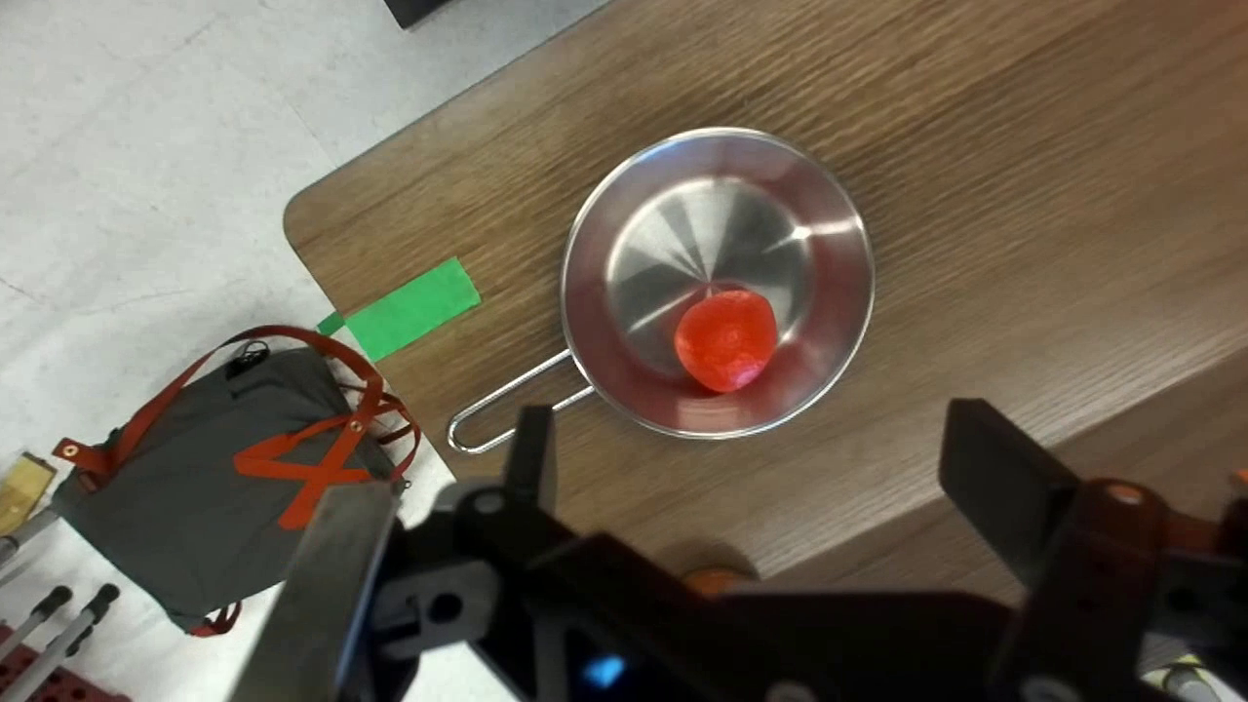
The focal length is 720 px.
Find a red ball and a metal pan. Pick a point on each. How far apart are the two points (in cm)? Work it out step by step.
Red ball: pixel (725, 330), depth ≈ 33.8 cm
Metal pan: pixel (721, 213), depth ≈ 33.3 cm
Difference across the image ≈ 5.4 cm
Depth difference = 33.8 − 33.3 = 0.5 cm
Total distance = √(difference across the image² + depth difference²) = √(5.4² + 0.5²) = 5.4 cm
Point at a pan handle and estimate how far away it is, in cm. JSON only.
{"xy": [548, 364], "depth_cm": 35.2}
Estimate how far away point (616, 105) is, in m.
0.322
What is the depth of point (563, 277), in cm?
32.3
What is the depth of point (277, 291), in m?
1.031
